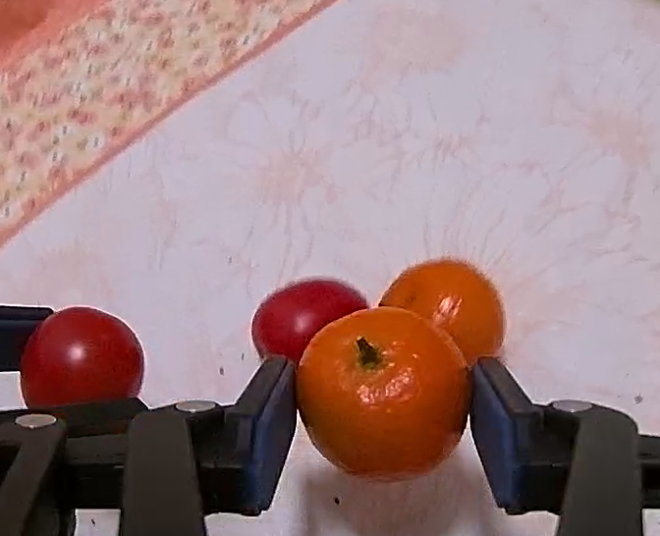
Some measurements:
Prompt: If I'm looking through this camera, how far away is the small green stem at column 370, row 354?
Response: 13.7 centimetres.

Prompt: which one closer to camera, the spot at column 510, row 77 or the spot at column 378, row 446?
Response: The spot at column 378, row 446.

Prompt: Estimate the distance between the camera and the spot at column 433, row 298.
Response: 19.8 centimetres.

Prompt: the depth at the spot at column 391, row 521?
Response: 19.1 centimetres.

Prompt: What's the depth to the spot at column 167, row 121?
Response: 30.1 centimetres.

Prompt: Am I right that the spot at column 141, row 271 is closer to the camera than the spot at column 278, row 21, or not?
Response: Yep.

